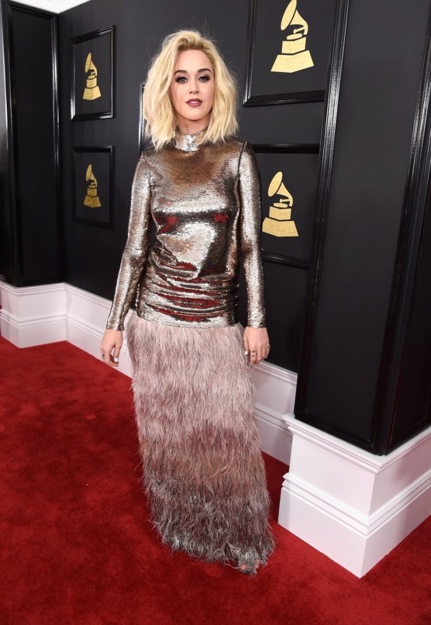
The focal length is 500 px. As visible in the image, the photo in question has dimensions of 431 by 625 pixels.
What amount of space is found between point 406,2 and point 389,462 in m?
1.36

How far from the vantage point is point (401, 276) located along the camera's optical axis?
148 centimetres

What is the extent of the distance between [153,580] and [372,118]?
1.63m

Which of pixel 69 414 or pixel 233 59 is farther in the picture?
pixel 69 414

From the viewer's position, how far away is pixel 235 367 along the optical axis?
169 centimetres

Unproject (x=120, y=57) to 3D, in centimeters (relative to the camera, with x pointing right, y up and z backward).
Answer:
(-57, 152, -301)

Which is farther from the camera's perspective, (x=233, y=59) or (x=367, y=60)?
(x=233, y=59)

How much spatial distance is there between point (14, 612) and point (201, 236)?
1.29 meters

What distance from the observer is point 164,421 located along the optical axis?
68.5 inches

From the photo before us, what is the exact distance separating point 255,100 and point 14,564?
207cm

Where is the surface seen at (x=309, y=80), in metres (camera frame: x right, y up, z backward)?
(0.38, 0.94, -2.04)

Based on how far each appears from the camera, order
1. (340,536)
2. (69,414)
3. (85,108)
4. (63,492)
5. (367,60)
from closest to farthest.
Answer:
(367,60), (340,536), (63,492), (69,414), (85,108)

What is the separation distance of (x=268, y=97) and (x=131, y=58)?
1.17 metres

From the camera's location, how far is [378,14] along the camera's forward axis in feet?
4.68

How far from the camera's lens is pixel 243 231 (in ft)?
5.30

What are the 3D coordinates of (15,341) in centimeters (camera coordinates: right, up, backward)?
(-151, -22, -381)

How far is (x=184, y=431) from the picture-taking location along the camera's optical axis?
1718 mm

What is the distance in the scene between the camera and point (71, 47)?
3.37 metres

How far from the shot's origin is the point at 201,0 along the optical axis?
8.07 ft

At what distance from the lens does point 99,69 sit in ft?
10.4

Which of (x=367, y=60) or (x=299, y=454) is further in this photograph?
(x=299, y=454)

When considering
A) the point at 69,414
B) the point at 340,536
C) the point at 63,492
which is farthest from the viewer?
the point at 69,414

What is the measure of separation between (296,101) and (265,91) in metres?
0.19
